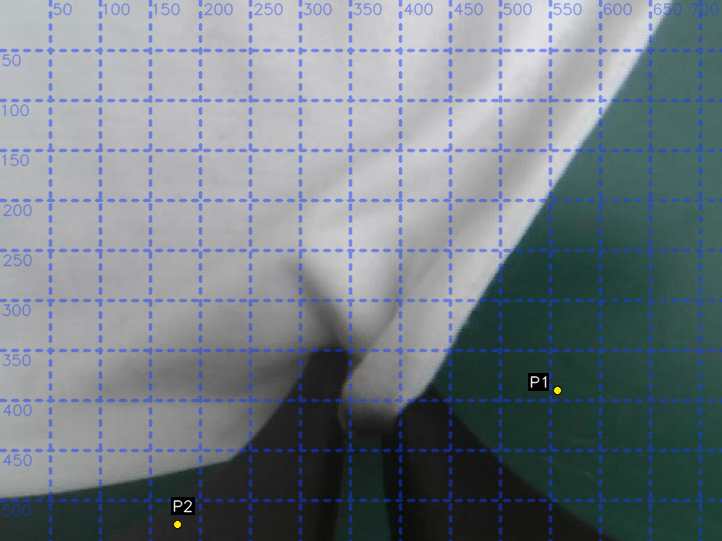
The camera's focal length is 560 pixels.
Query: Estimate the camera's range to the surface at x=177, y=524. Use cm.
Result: 6.3
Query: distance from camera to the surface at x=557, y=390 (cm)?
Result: 12.0
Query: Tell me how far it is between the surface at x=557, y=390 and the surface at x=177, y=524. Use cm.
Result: 8.3
